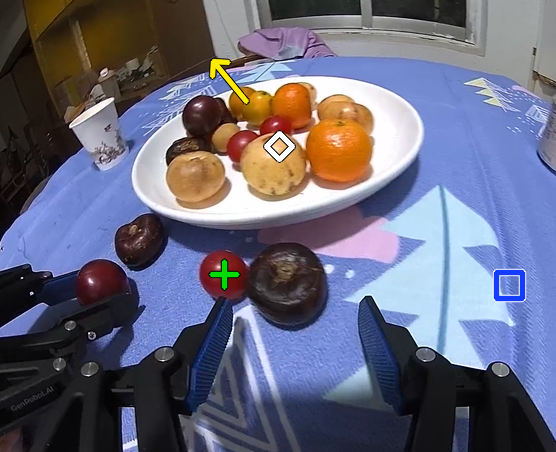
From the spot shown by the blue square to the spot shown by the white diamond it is 170 millimeters.
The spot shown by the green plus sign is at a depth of 137 millimeters.
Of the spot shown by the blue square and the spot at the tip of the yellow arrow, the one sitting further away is the spot at the tip of the yellow arrow.
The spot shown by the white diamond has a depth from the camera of 168 millimeters.
